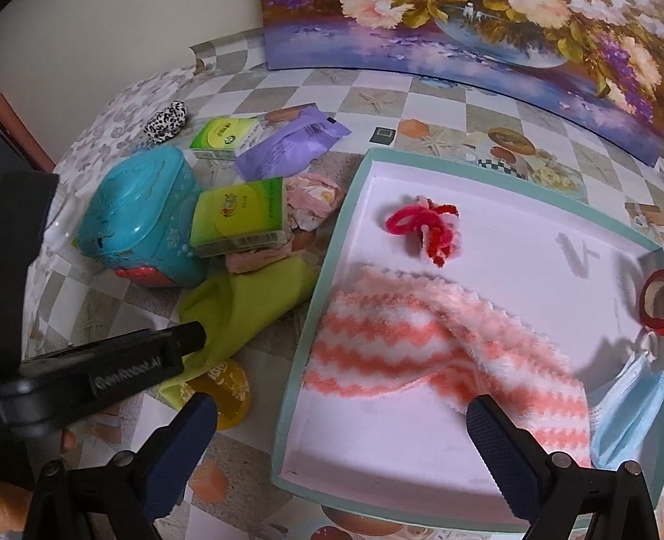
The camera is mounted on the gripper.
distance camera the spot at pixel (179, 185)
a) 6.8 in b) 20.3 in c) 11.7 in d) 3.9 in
a)
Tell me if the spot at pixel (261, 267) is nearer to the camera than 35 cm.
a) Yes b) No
a)
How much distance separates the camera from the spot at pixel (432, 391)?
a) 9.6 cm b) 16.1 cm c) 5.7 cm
b)
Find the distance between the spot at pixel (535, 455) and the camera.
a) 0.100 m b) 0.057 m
b)
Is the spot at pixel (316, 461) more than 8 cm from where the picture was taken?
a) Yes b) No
a)
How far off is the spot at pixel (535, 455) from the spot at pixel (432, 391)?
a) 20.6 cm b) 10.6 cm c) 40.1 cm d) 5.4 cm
b)
